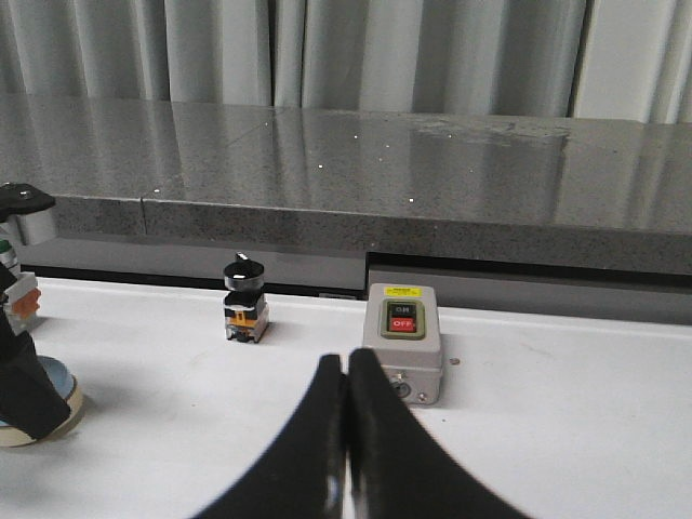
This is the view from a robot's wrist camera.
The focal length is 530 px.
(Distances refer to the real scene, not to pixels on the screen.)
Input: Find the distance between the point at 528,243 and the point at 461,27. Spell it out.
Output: seventy-one centimetres
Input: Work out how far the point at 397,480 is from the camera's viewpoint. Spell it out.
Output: seven centimetres
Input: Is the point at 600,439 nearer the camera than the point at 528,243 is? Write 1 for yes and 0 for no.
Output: 1
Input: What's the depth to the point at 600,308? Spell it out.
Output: fifty-one centimetres
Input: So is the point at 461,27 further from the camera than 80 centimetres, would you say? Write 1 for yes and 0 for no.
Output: 1
